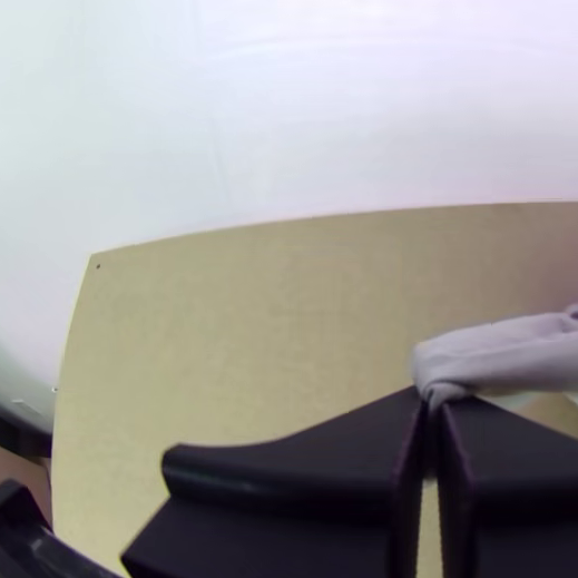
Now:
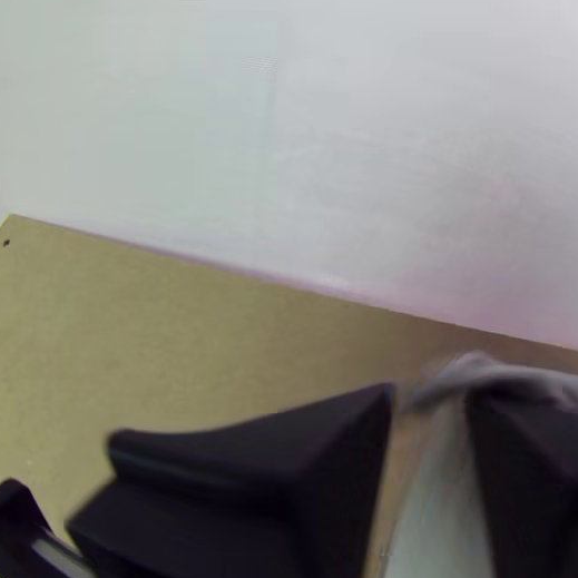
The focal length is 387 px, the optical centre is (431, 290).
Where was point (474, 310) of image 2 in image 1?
[348, 204]
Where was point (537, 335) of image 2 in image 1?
[392, 207]
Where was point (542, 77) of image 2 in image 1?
[314, 95]
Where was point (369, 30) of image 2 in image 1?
[244, 110]
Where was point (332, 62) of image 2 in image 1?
[236, 126]
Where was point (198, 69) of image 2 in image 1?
[186, 147]
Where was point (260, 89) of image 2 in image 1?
[214, 145]
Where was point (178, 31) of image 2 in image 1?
[172, 135]
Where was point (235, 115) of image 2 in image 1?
[208, 158]
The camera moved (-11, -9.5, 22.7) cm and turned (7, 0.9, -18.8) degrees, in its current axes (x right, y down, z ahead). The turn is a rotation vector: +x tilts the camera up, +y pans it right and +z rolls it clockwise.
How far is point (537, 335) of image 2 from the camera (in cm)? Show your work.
In image 1: (392, 207)
Lens distortion: small
Corrected for the turn = (392, 207) rotated by (-7, -0.9, 18.8) degrees = (408, 246)
Shift in x = 408 - 537 = -129 px
Pixels from centre = 408 - 431 = -23 px
Depth = (focal length * move right - pixels from centre * move ahead) / shift = (387 * (-11) - (-23) * 22.7) / (-129) = (-4257 - (-522.1)) / (-129) = -3734.9 / (-129) = 29.0 cm
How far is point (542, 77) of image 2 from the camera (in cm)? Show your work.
In image 1: (314, 95)
Lens distortion: too large to triangulate
Estimated depth ~ 14.4 cm
